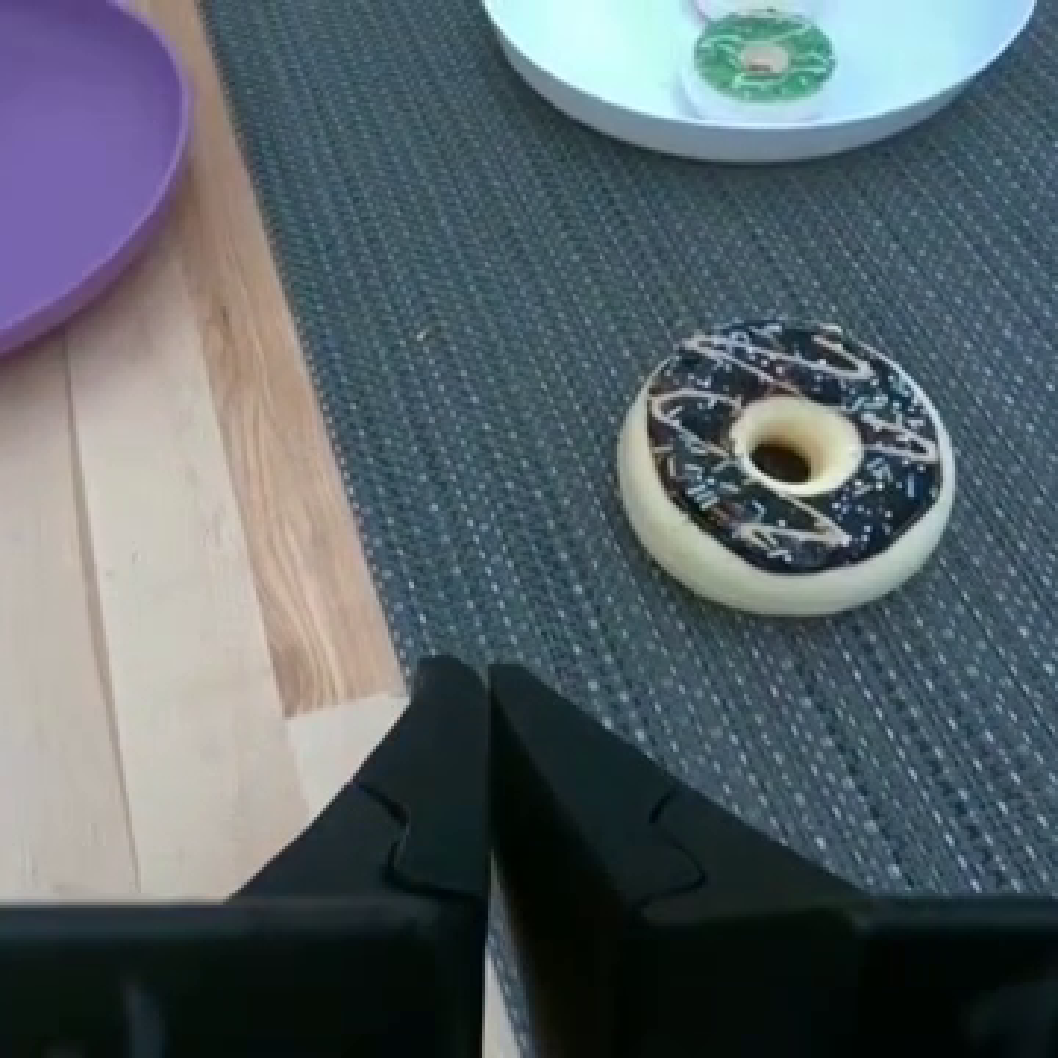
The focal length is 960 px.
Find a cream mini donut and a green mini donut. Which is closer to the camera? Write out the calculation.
Cream mini donut: at (783, 445), depth ≈ 24.5 cm
Green mini donut: at (762, 48), depth ≈ 32.2 cm
Compare the depths: 24.5 < 32.2
Answer: cream mini donut
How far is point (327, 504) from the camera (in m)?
0.277
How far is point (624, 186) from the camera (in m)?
0.326
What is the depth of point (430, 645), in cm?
25.4
